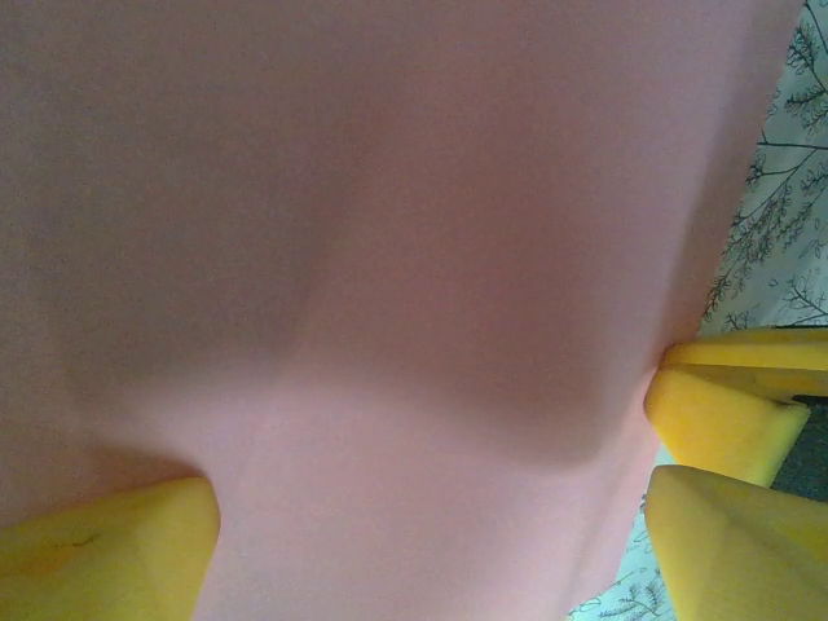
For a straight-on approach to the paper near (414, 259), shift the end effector 0.3 centimeters to the left and 3.9 centimeters up.
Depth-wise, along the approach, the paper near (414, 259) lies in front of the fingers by 2.1 centimeters.
